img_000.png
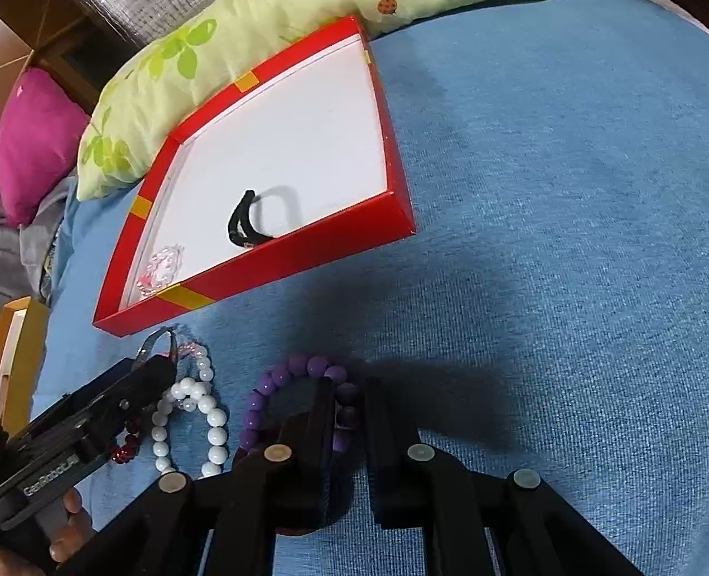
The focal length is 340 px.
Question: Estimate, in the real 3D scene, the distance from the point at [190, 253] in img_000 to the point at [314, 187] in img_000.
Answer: approx 0.110m

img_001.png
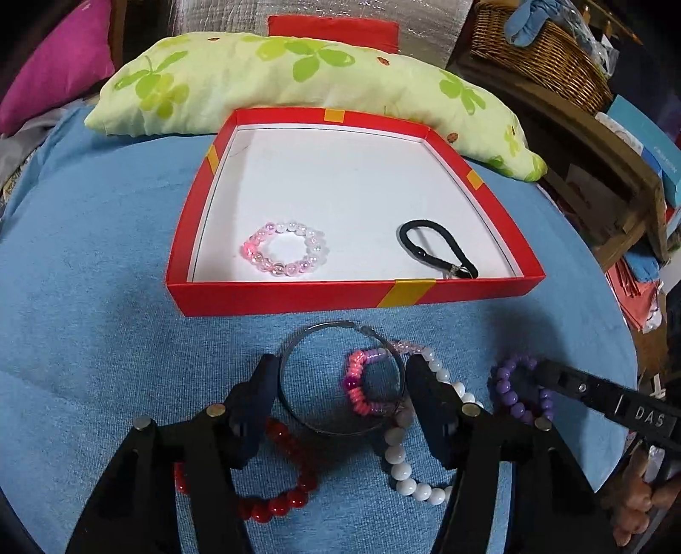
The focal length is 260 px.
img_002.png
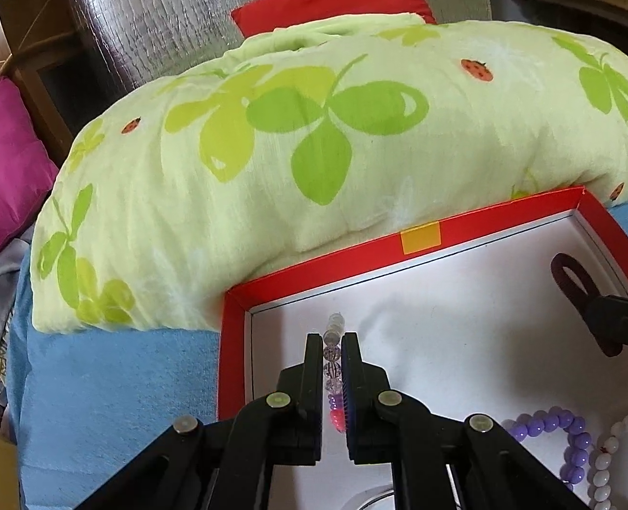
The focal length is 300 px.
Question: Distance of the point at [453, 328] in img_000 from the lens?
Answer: Looks like 0.127m.

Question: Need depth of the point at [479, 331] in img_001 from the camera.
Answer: The camera is 0.160m from the point at [479, 331] in img_001.

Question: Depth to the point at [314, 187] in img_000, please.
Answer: 0.196m, roughly.

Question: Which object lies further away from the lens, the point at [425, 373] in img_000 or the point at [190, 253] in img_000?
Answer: The farther one is the point at [190, 253] in img_000.

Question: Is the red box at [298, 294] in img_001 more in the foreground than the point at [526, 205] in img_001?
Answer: yes

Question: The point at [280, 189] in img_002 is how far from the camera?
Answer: 0.147m.

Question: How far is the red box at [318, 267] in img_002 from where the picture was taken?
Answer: About 0.179m.

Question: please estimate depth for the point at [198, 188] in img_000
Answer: Maybe 0.278m.

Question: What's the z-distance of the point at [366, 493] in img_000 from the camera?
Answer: Close to 0.112m.

